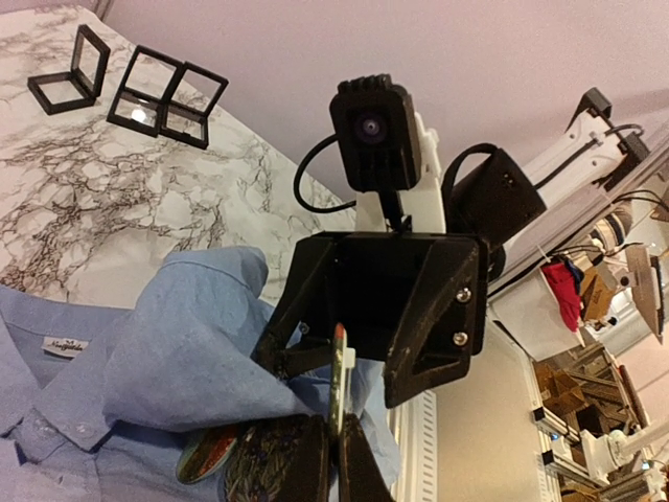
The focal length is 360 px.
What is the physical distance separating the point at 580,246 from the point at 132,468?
813mm

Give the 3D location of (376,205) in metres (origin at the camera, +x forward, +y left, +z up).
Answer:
(0.190, -0.024, 0.022)

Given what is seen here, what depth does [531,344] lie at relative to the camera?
0.796 meters

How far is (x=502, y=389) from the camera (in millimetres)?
605

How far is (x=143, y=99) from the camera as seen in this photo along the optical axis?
40.8cm

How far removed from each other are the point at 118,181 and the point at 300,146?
1.243ft

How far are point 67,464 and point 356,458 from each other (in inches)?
7.34

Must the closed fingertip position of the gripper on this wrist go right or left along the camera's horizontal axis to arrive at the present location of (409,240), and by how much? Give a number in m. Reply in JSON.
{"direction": "right", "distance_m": 0.037}

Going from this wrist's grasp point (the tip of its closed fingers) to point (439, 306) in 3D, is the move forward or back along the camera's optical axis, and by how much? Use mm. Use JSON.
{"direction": "forward", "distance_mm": 35}

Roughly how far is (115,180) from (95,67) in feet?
0.530

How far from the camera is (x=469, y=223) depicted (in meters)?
0.230

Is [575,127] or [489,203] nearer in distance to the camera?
[489,203]

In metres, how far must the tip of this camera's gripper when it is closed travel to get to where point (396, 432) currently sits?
0.328

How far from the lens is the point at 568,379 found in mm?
2527

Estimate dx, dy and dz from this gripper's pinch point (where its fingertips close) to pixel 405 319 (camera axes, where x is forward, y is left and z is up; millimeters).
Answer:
(28, -25, 27)

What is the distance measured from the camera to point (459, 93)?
54.1 cm

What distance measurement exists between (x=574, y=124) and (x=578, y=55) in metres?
0.333

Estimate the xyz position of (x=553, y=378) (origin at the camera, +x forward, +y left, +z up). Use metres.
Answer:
(2.442, -1.850, -1.095)

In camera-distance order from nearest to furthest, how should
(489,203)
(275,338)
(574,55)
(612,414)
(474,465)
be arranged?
(275,338) < (489,203) < (474,465) < (574,55) < (612,414)

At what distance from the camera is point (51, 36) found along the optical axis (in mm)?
352

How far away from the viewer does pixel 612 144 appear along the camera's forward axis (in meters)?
0.259

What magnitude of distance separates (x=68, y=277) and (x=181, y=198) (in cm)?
16.2

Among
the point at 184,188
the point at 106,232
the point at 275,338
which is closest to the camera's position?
the point at 275,338

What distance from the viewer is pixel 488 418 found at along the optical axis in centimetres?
51.1

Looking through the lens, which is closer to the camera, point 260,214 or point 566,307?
point 260,214

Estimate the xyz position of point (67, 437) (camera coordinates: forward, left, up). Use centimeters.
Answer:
(15.0, 15.6, -11.3)

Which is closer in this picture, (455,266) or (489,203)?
(455,266)
